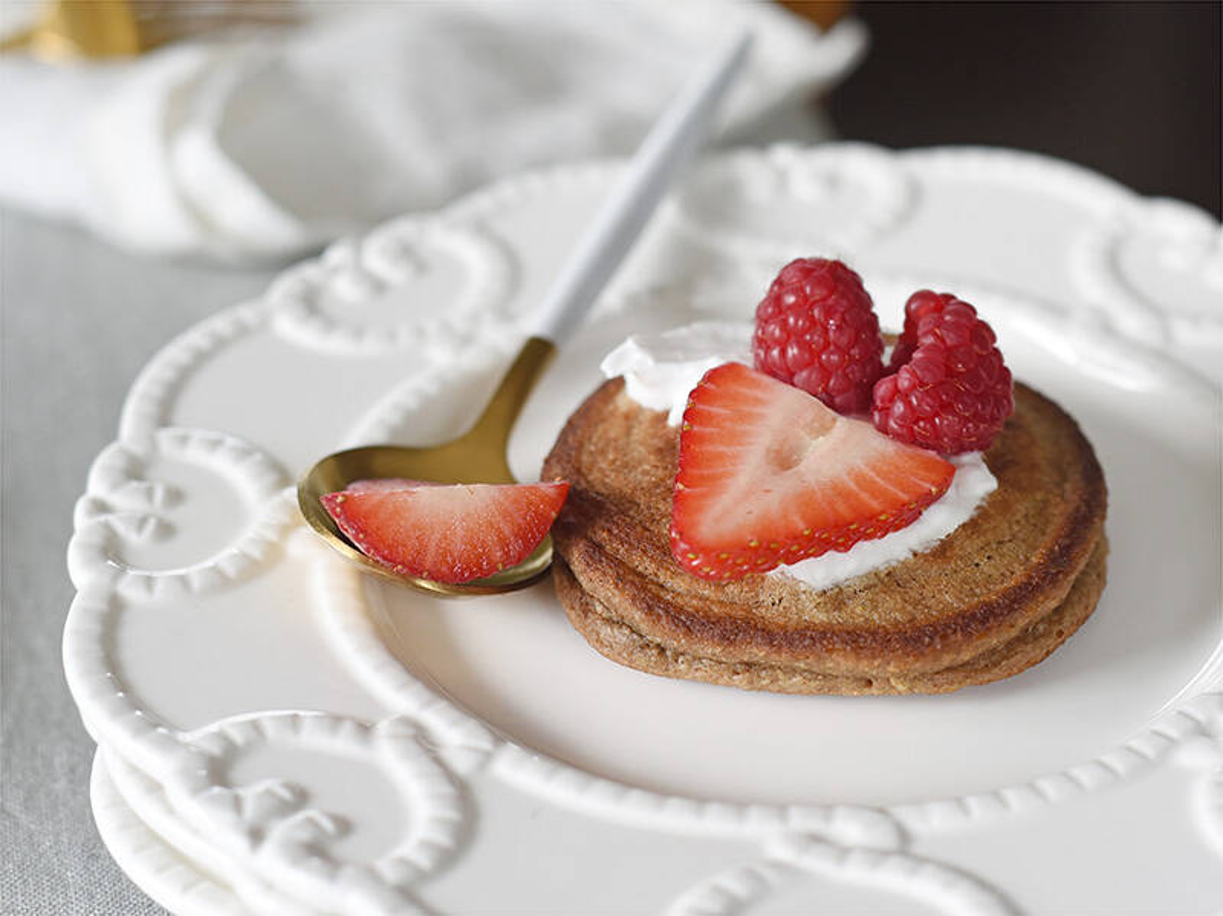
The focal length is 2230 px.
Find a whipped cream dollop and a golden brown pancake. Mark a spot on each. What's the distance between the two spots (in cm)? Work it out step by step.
Whipped cream dollop: pixel (731, 343), depth ~ 30.7 cm
Golden brown pancake: pixel (855, 618), depth ~ 27.5 cm
Offset in the image plane ~ 3.8 cm
Depth offset = 30.7 - 27.5 = 3.2 cm
Total distance = sqrt(offset in the image plane**2 + depth offset**2) = sqrt(3.8**2 + 3.2**2) = 5.0 cm
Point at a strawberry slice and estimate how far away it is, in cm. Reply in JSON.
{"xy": [785, 479], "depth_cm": 27.3}
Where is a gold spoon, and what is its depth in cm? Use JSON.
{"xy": [540, 344], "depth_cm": 33.4}
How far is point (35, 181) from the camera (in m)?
0.397
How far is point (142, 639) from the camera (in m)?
0.274
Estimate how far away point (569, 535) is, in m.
0.289
